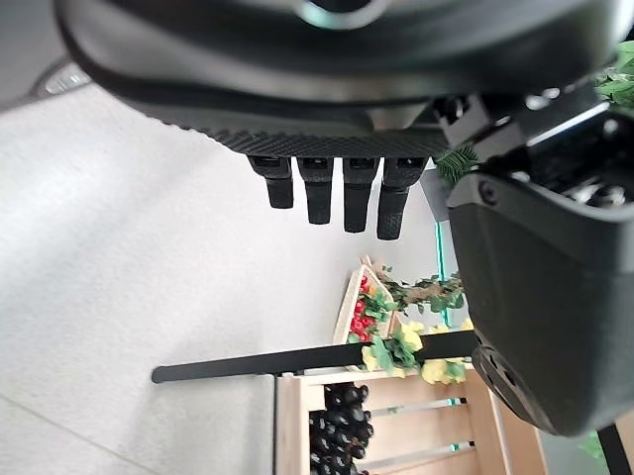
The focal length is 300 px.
The depth gap between the spot at x=38, y=309 and the farther spot at x=203, y=413 is 16.9 cm.
Seen from the camera, of the spot at x=269, y=266 and the spot at x=387, y=236 the further one is the spot at x=269, y=266.
The depth of the spot at x=34, y=248 is 46.3 cm.
Ranking the spot at x=326, y=218 and the spot at x=405, y=172 by depth, the farther comes out as the spot at x=326, y=218.
The direct distance between the spot at x=269, y=266 and the spot at x=387, y=236 works out to 76.7 cm.
